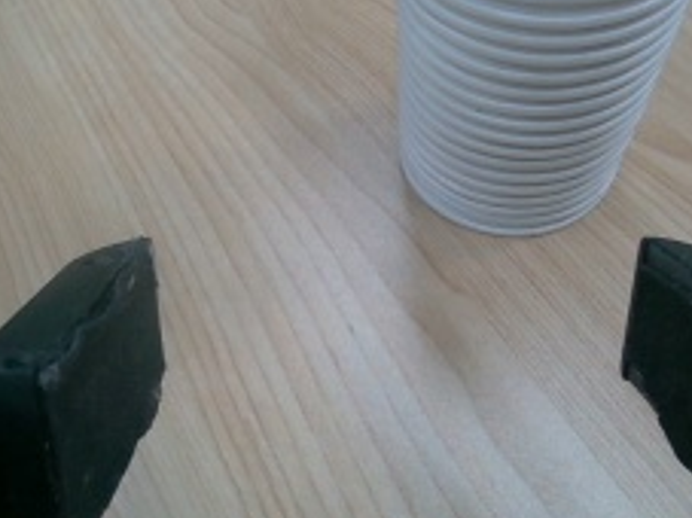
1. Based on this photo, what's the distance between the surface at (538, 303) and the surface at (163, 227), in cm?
Somewhere around 12.3 cm.
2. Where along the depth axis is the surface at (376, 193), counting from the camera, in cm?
Looks like 22.2 cm.
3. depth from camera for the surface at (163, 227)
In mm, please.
Maybe 221 mm.
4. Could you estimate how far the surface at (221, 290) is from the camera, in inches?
Close to 8.1 in.
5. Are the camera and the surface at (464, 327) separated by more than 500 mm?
No.
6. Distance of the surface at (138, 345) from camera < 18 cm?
Yes.
